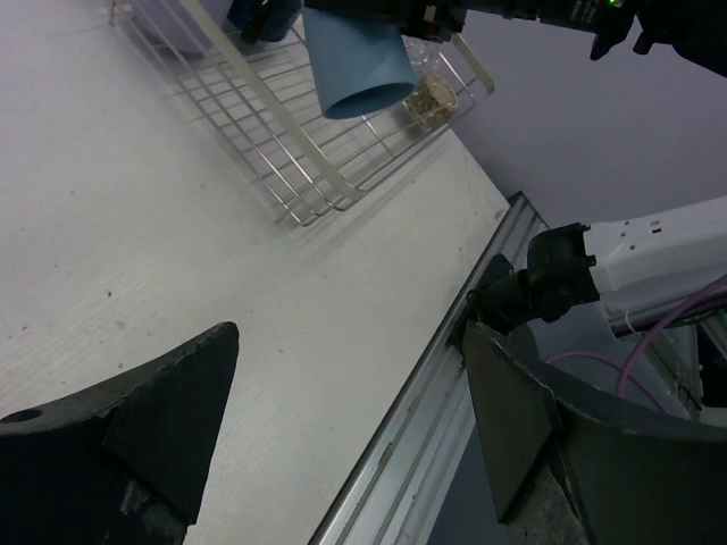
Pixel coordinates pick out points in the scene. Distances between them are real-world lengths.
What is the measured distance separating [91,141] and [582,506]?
1.318 feet

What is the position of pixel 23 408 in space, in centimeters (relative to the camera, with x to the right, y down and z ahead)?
(-20.6, 7.8, 26.0)

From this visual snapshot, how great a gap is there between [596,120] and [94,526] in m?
0.770

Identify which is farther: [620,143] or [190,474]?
[620,143]

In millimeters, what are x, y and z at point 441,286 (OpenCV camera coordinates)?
(88, 13, 555)

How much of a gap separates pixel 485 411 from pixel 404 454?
1.028 feet

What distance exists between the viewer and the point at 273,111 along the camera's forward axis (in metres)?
0.337

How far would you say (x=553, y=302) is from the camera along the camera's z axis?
1.570 ft

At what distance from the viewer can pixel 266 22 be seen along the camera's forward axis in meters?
0.444

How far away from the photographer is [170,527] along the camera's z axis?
0.108 m

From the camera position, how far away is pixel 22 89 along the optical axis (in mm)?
330

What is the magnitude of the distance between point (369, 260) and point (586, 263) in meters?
0.228

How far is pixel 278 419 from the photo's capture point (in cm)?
35.6

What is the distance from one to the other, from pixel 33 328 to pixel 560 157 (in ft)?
2.396

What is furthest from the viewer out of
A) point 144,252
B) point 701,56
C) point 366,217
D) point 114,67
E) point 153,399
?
point 366,217

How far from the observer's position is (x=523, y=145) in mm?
746

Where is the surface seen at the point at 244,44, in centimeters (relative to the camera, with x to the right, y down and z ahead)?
(-14.2, -26.1, 49.6)

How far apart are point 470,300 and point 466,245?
0.333 feet

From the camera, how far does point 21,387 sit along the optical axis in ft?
0.861

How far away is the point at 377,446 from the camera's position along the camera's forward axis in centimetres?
40.3

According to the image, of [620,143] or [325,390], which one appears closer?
[325,390]

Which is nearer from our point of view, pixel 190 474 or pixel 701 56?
pixel 190 474

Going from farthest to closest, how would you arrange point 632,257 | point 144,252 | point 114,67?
1. point 632,257
2. point 114,67
3. point 144,252
